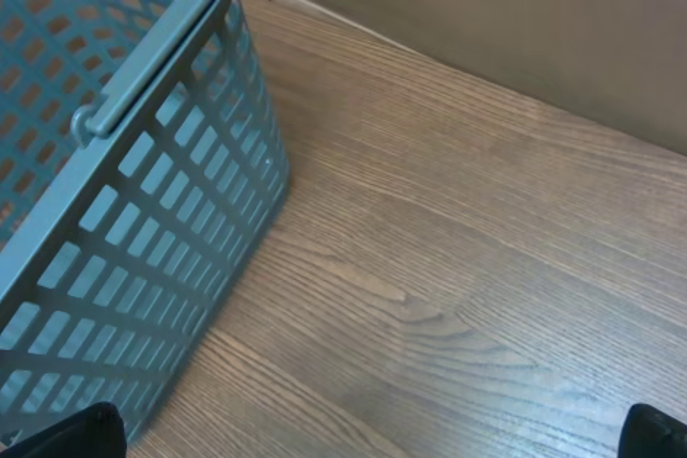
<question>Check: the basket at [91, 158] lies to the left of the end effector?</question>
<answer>yes</answer>
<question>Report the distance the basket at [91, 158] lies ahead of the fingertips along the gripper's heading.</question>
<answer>approx. 14.8 centimeters</answer>
